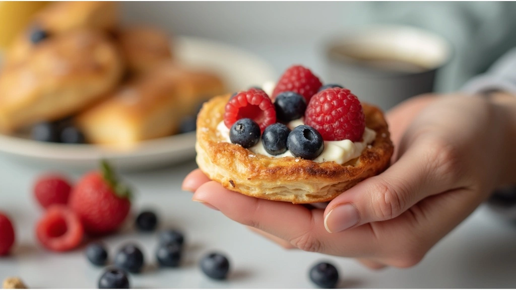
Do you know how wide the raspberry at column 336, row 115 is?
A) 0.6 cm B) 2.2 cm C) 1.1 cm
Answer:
B)
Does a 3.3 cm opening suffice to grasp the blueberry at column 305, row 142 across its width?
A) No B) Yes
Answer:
B)
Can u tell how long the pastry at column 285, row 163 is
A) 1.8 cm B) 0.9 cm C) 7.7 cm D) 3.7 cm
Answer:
C)
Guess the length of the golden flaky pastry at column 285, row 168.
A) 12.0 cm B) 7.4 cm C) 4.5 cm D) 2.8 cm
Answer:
B)
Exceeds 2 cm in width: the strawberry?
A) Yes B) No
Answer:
A)
